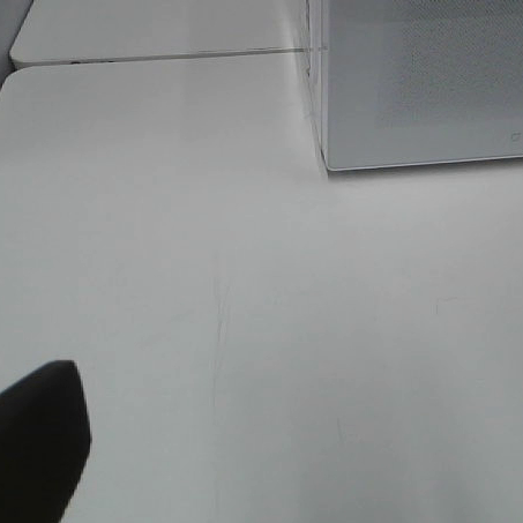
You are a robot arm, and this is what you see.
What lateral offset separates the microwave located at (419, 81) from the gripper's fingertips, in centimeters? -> That's 9.1 cm right.
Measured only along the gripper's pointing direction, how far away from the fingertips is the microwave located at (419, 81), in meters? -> 0.388 m from the fingertips.
